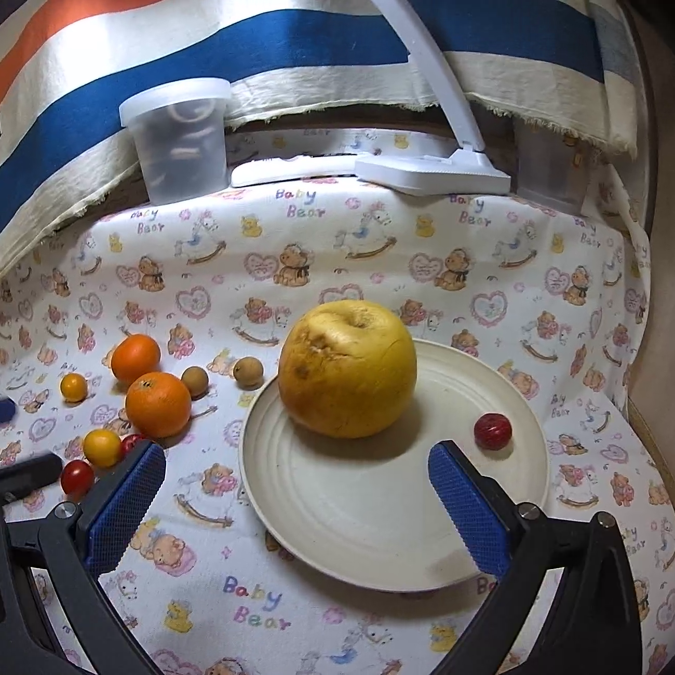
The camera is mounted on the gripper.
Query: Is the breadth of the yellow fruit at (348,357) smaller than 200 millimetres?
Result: yes
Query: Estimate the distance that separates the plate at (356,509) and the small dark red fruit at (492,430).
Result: about 99 millimetres
